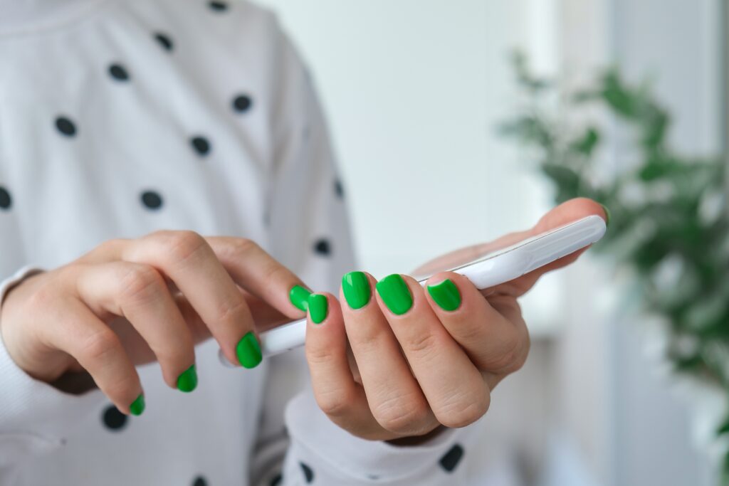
(1) In the actual world, the spot at pixel column 21, row 339 is how far from the white smartphone at column 479, row 271?
Solution: Approximately 0.185 meters.
(2) Say the depth of the white smartphone at column 479, row 271.
Solution: Approximately 0.351 meters.
(3) distance the spot at pixel column 90, row 305 and the spot at pixel column 278, row 297
Solution: Approximately 0.073 meters.
(4) Estimate the distance from the camera to the spot at pixel column 90, row 305.
Solution: Approximately 0.394 meters.
(5) Please report the distance between the lens and the spot at pixel column 278, row 297.
Solution: Approximately 0.411 meters.
(6) Camera-to-spot at pixel column 63, row 283 range?
Solution: Approximately 0.394 meters.
(7) Depth estimate for the spot at pixel column 21, row 339, please.
Solution: Approximately 0.403 meters.
